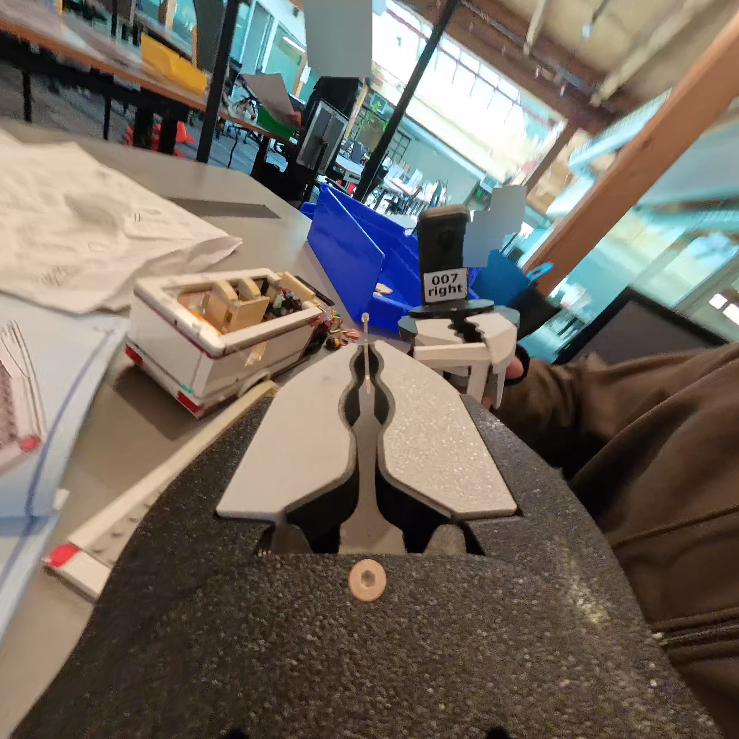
**Question:** Quick one: the blue bin seen at 348,248 nearer the lens than the brown sleeve seen at 640,439? (Y/N)
**Answer:** N

**Question:** Quick one: the point at 425,10 nearer the lens than the point at 54,124? (Y/N)
**Answer:** N

**Question:** Quick one: the point at 138,275 nearer the lens than the point at 609,328? (Y/N)
**Answer:** Y

**Question:** Quick one: the point at 136,263 nearer the lens than the point at 609,58? (Y/N)
**Answer:** Y

**Question:** What's the camera's distance to the point at 120,216?
**Answer:** 31.0 cm

**Question:** I'd like to know the distance between the blue bin seen at 348,248 and the brown sleeve seen at 640,439.
**Answer:** 42.2 cm

**Question:** If I drew a straight line from the point at 425,10 to the point at 54,124, how long would it be?
**Answer:** 512.5 cm

**Question:** In the actual world, the point at 136,263 is how far from the point at 120,216?
**Answer:** 12.1 cm

